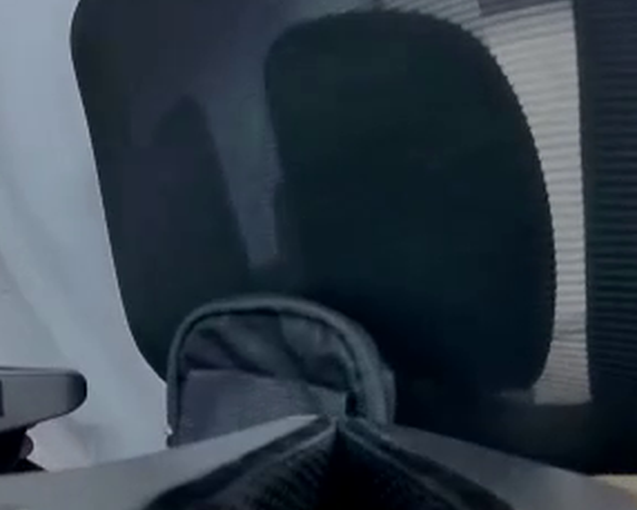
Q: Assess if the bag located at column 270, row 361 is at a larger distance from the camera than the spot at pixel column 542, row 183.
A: Yes.
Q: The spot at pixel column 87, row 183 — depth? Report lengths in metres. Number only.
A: 0.45
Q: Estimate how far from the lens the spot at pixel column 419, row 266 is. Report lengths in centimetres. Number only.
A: 15
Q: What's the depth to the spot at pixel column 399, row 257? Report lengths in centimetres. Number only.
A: 16
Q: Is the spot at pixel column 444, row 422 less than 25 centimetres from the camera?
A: Yes.
